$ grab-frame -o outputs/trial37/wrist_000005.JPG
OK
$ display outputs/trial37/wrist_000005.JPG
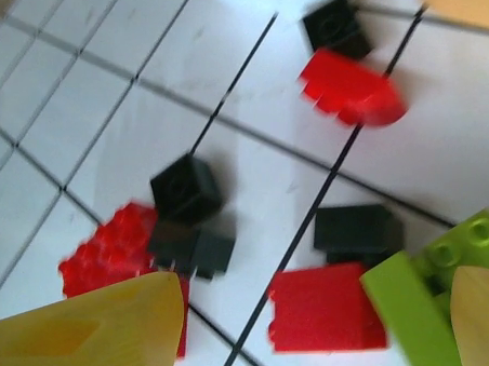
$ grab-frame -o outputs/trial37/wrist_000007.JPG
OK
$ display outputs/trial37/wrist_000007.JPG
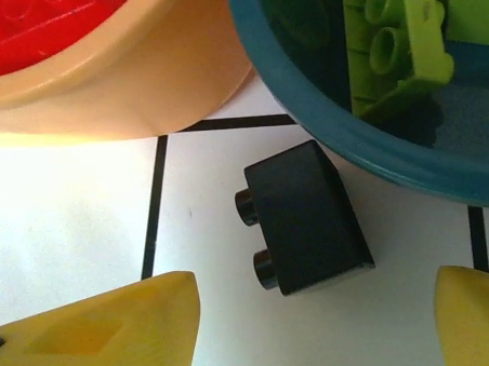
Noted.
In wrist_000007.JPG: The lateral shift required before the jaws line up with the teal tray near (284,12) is 0.007 m to the left.
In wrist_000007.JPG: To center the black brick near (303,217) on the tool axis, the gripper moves 0.002 m to the left and 0.006 m up.
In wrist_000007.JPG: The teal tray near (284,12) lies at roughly 0.092 m from the camera.
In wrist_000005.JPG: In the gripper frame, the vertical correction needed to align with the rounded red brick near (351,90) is 0.001 m up.
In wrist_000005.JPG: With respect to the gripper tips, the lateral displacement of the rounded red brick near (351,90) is 0.019 m to the right.
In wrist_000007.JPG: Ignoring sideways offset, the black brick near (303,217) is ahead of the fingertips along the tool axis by 0.018 m.
